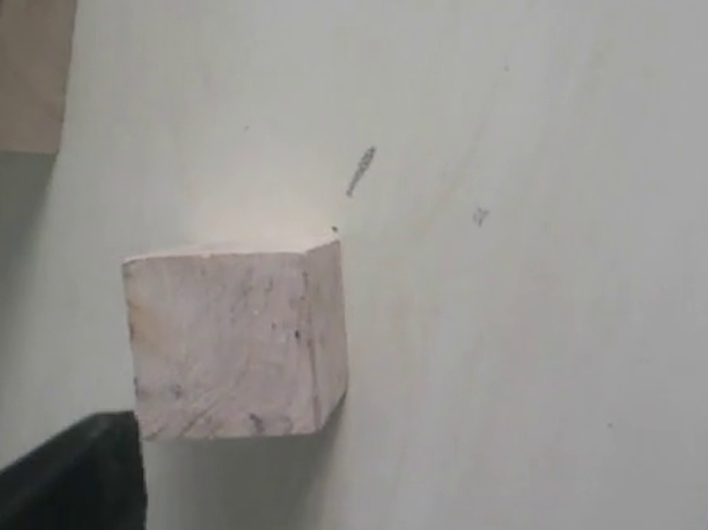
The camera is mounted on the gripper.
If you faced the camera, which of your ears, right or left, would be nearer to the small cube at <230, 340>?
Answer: Right
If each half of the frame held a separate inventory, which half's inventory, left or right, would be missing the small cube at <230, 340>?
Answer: Right
